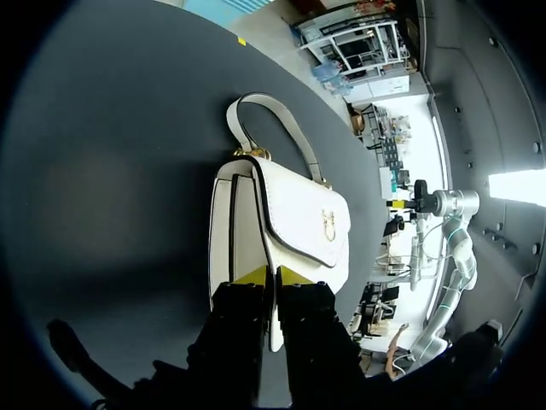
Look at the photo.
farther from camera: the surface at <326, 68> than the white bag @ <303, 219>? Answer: yes
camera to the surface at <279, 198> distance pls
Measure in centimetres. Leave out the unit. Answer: 11.9
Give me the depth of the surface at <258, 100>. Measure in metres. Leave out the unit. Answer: 0.195
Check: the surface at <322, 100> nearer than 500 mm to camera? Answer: yes
